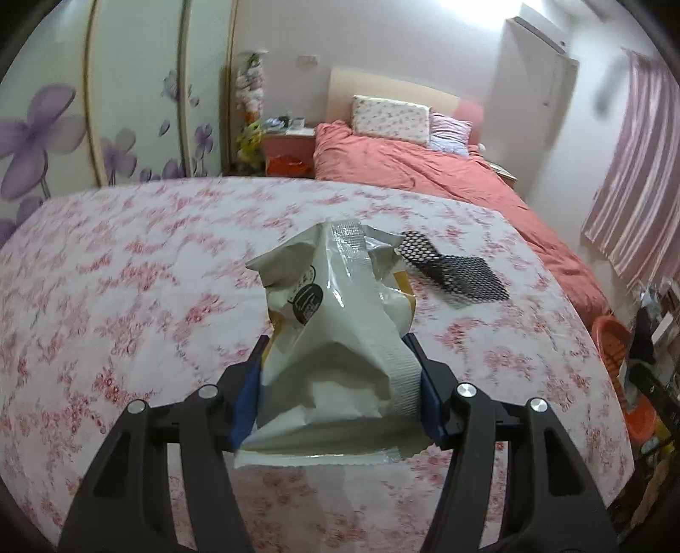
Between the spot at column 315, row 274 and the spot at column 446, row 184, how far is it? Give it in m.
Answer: 1.46 metres
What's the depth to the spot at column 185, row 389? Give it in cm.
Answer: 16 centimetres
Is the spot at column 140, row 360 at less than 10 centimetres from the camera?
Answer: nope
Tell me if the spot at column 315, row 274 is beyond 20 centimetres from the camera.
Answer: nope
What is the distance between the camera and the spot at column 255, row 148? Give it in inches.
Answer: 74 inches
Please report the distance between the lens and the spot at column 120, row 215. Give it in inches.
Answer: 12 inches
